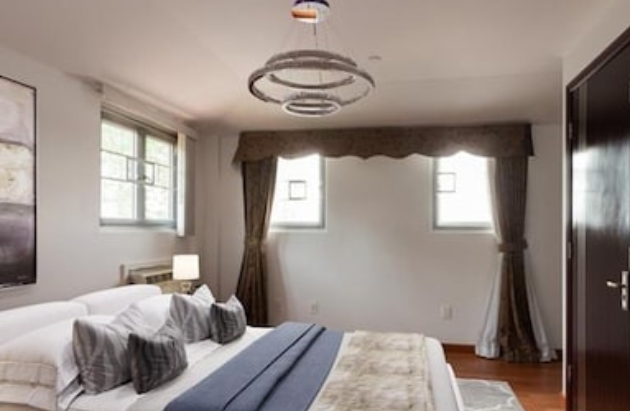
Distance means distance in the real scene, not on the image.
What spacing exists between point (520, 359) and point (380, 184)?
2363mm

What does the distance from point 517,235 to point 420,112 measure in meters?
1.68

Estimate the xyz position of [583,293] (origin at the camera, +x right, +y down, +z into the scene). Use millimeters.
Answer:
(1831, 604, 2956)

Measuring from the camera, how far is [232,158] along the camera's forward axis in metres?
5.44

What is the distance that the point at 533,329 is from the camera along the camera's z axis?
4600mm

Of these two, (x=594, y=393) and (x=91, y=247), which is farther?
(x=91, y=247)

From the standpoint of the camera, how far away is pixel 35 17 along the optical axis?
8.76 feet

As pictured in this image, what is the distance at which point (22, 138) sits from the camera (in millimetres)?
2880

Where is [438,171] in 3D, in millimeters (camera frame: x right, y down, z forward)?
(1411, -374, 5030)

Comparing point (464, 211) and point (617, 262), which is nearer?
point (617, 262)

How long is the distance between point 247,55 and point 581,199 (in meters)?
2.68

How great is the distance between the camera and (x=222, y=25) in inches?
120

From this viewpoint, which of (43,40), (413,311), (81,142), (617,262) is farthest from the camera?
(413,311)

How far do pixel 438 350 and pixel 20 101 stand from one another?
3171 millimetres

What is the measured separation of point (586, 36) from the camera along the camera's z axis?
302 centimetres

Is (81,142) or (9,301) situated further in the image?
(81,142)

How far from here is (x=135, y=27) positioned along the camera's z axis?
3.09 m

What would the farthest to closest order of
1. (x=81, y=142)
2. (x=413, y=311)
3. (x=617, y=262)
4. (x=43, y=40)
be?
1. (x=413, y=311)
2. (x=81, y=142)
3. (x=43, y=40)
4. (x=617, y=262)

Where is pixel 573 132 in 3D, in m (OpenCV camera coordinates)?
(1.88, -0.52, 3.19)

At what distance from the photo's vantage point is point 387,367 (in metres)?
2.57

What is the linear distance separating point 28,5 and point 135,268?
2230mm

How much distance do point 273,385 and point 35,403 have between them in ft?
3.58

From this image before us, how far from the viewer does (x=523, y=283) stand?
15.3ft
